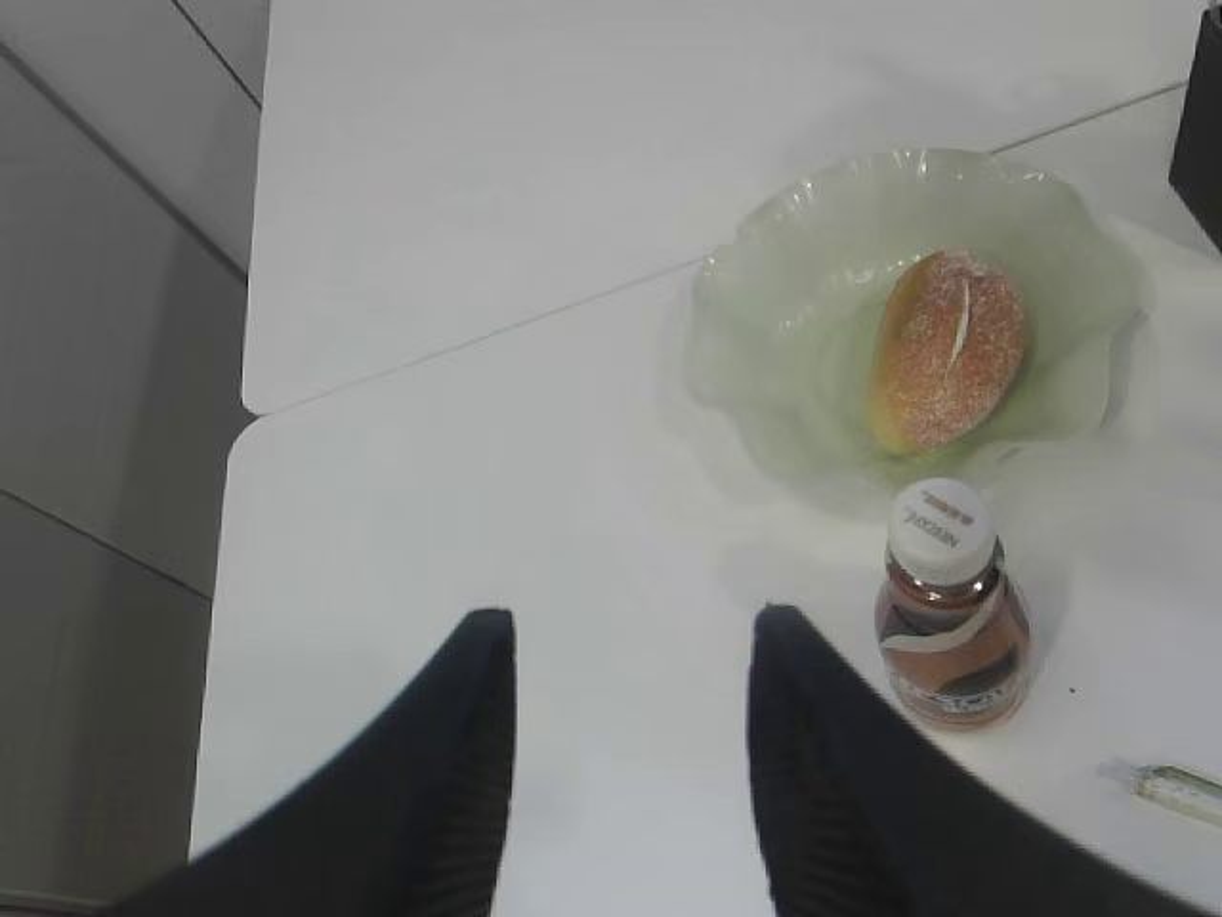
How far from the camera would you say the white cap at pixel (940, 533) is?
About 11.6 inches
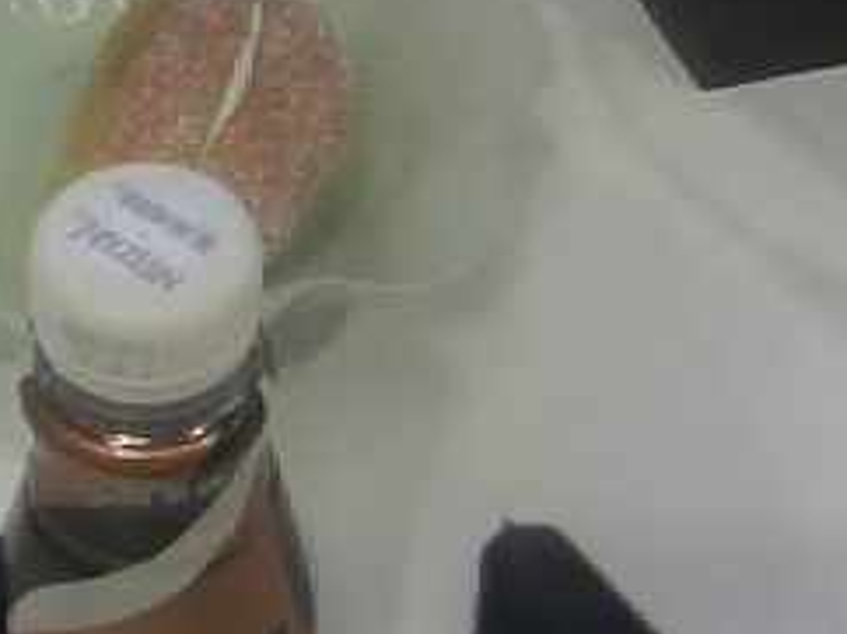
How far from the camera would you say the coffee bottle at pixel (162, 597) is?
About 10.3 inches
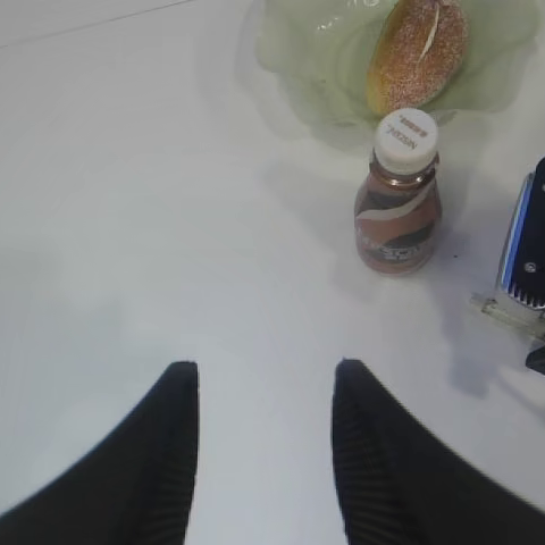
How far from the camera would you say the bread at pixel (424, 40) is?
About 16.7 inches
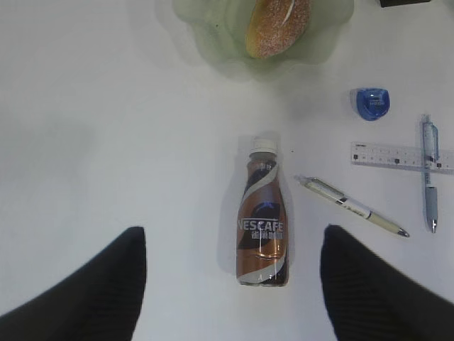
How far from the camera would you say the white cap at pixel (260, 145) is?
About 16.2 inches
